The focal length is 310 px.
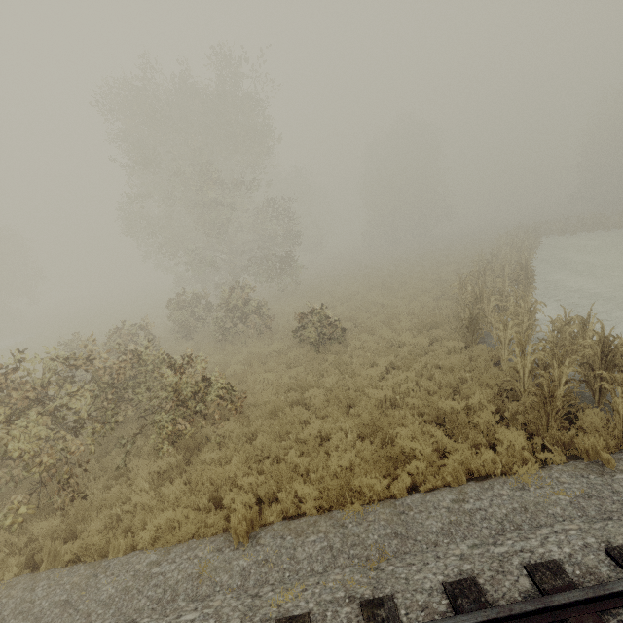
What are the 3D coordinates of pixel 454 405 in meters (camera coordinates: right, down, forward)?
(3.40, 2.24, 7.42)

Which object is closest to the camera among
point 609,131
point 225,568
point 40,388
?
point 225,568

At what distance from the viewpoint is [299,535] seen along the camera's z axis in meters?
4.98

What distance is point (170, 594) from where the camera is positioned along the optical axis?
4457mm

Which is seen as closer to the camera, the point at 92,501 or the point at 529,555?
the point at 529,555

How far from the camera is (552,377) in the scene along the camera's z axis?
6.87m

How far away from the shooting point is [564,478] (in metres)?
5.13

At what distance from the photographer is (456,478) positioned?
5770mm

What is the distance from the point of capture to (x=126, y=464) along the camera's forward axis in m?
7.64

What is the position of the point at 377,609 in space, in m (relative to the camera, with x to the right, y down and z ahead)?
(0.77, 3.52, 3.67)

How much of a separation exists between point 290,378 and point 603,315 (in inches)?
498

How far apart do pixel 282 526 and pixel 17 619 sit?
393 centimetres

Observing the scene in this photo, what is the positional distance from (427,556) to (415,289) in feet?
52.1

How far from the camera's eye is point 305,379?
10648 millimetres

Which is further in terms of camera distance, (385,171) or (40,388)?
(385,171)

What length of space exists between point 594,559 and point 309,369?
8503 mm

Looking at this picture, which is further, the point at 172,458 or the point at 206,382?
the point at 206,382

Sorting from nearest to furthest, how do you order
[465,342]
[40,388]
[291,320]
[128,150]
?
[40,388] → [465,342] → [291,320] → [128,150]

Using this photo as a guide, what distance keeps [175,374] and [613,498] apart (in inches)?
347

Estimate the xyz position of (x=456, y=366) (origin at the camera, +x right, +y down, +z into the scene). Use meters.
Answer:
(4.22, 1.61, 9.10)

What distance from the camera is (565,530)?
4.27 metres

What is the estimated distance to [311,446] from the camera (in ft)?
23.6
